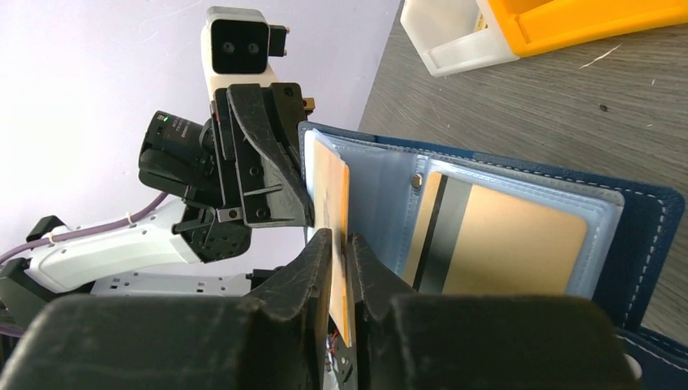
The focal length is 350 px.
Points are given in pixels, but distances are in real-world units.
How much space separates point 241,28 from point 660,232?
257mm

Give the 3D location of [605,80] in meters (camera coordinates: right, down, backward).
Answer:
(0.159, -0.071, -0.212)

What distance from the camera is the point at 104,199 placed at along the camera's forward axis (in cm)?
68.3

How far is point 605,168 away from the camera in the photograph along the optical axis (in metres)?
0.201

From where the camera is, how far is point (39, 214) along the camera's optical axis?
67.2cm

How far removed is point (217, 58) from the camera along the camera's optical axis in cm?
25.4

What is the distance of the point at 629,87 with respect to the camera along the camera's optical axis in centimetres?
19.7

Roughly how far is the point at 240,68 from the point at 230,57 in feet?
0.036

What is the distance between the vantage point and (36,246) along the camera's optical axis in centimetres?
38.4

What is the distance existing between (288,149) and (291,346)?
0.608ft

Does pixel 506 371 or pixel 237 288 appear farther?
pixel 237 288

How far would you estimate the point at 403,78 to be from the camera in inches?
19.79

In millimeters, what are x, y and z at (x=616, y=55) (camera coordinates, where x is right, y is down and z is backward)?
(162, -84, -208)

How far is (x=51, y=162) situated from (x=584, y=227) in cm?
81.7

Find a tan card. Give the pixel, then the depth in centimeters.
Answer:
[337, 191], 13.7 centimeters

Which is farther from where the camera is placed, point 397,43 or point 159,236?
point 397,43

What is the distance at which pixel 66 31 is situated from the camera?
55.6cm

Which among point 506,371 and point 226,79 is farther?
point 226,79
